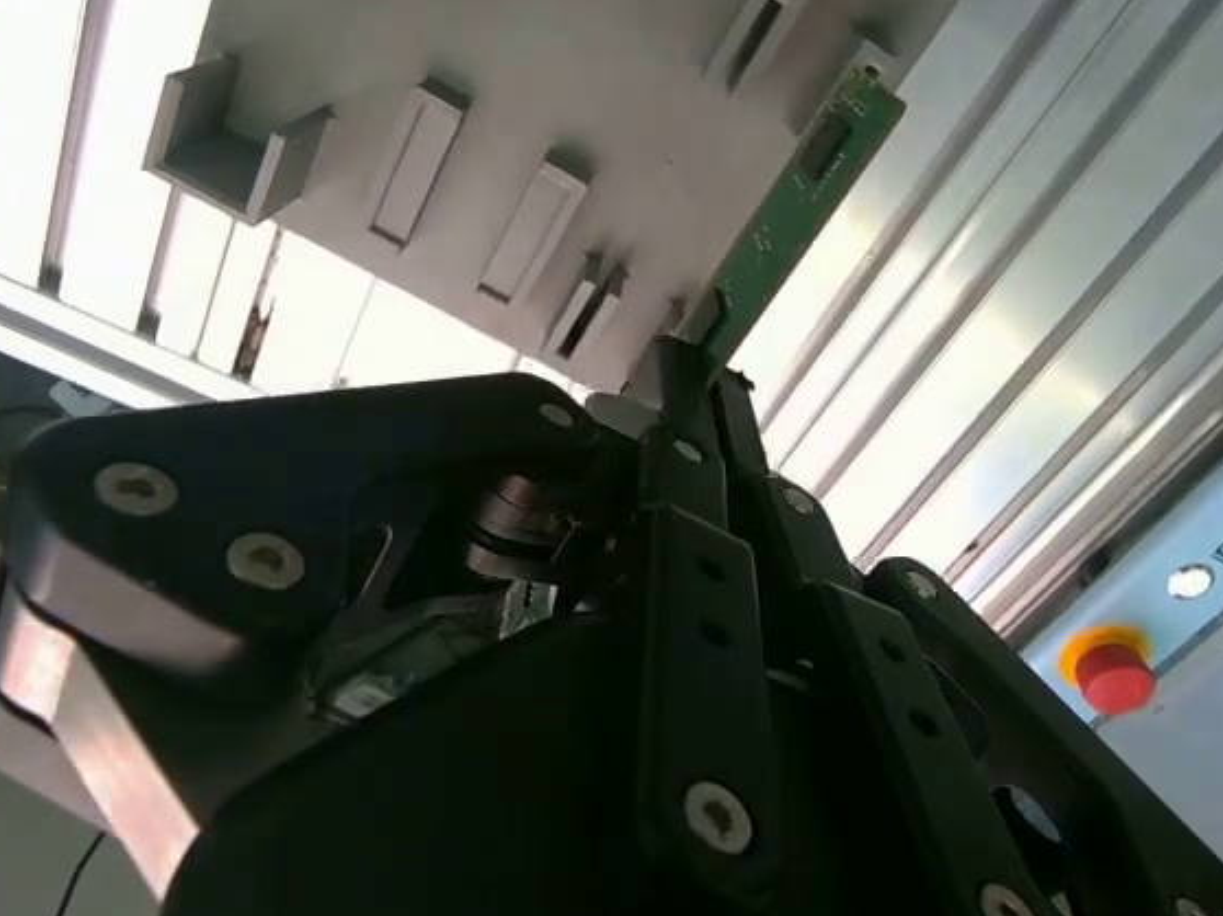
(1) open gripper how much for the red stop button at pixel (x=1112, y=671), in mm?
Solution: About 27 millimeters, judging by the image.
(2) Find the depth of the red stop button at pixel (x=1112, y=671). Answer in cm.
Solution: It's 35.4 centimeters away.
